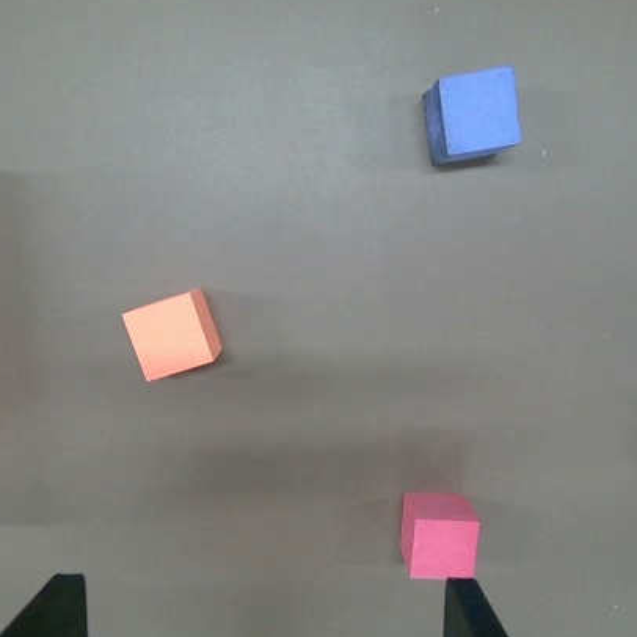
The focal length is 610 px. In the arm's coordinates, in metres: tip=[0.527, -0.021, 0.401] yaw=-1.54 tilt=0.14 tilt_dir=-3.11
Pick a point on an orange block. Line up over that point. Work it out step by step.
Orange block: pixel (173, 334)
Going straight down, the gripper lands at: (294, 328)
Gap right in the image ≈ -0.098 m
Gap up in the image ≈ 0.008 m
Image right, in the arm's axes = (cos(yaw), sin(yaw)) = (cos(-1.54), sin(-1.54)) = (0.031, -1.000)
Image up, in the arm's axes = (-sin(yaw), cos(yaw)) = (1.000, 0.031)
Move = gap right × image right + gap up × image up = -0.098 × (0.031, -1.000) + 0.008 × (1.000, 0.031) = (0.005, 0.098) m
New position = tip + move = (0.527, -0.021) + (0.005, 0.098) = (0.532, 0.077) m
Distance to move = √(0.005² + 0.098²) = 0.098 m
Lined up before moving (within 0.02 m)? 0.098 ≥ 0.02, so no
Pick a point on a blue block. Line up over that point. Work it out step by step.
Blue block: pixel (469, 110)
Going straight down, the gripper lands at: (294, 328)
Gap right in the image ≈ 0.142 m
Gap up in the image ≈ 0.177 m
Image right, in the arm's axes = (cos(yaw), sin(yaw)) = (cos(-1.54), sin(-1.54)) = (0.031, -1.000)
Image up, in the arm's axes = (-sin(yaw), cos(yaw)) = (1.000, 0.031)
Move = gap right × image right + gap up × image up = 0.142 × (0.031, -1.000) + 0.177 × (1.000, 0.031) = (0.181, -0.137) m
New position = tip + move = (0.527, -0.021) + (0.181, -0.137) = (0.708, -0.158) m
Distance to move = √(0.181² + (-0.137)²) = 0.227 m
Lined up before moving (within 0.02 m)? 0.227 ≥ 0.02, so no
